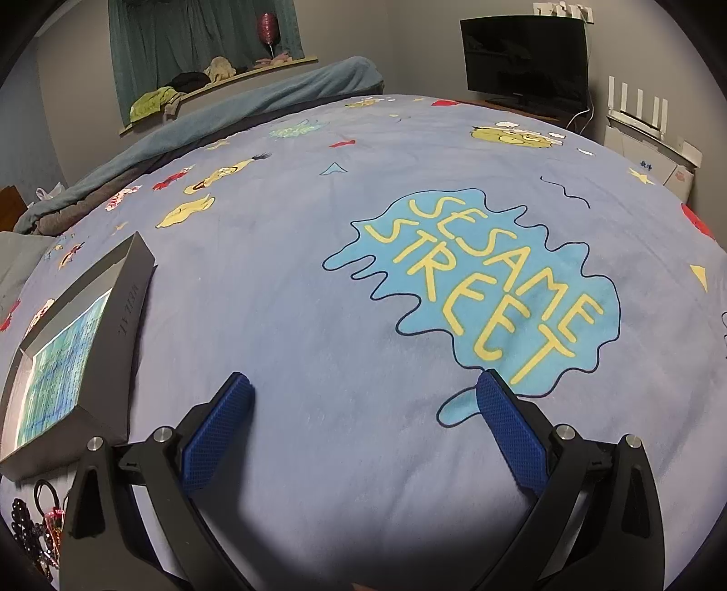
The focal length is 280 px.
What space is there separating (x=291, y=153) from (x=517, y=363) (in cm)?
40.3

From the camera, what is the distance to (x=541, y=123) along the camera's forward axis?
14.12 inches

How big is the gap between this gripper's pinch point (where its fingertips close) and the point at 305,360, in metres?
0.03

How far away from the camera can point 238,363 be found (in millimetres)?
118

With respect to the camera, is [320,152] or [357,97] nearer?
[320,152]

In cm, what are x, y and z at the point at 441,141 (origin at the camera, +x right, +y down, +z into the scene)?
(10.3, -19.7, 30.2)

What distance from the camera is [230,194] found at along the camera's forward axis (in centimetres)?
29.1

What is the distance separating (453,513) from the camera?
0.06m

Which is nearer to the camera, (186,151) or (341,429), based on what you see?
(341,429)

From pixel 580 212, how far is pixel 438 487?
0.21 m

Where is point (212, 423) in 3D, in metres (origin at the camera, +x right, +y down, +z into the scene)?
(-0.048, 0.041, 0.075)

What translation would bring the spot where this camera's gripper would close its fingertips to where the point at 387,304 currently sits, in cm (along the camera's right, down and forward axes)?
(1.2, -3.3, 0.1)

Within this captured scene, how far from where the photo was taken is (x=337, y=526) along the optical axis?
0.07 meters

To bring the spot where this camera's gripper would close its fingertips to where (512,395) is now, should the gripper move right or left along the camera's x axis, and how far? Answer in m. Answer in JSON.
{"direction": "right", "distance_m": 0.050}

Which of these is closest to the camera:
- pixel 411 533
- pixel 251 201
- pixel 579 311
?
pixel 411 533

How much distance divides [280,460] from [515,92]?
1483 millimetres

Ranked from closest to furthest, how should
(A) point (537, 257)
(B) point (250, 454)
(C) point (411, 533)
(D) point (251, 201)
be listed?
(C) point (411, 533)
(B) point (250, 454)
(A) point (537, 257)
(D) point (251, 201)

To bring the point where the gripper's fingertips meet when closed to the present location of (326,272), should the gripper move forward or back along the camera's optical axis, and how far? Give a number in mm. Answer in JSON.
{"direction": "forward", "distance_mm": 23}

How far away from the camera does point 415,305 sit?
5.01 inches

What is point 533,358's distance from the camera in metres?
0.10

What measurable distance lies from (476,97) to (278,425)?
1.70 metres

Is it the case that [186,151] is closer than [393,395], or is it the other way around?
[393,395]

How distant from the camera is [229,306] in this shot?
146mm

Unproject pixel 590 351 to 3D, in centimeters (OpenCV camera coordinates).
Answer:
(10.4, 2.4, 9.2)

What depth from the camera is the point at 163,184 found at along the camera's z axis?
1.695 ft

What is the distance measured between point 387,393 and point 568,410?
0.07m

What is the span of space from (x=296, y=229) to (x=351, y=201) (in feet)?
0.16
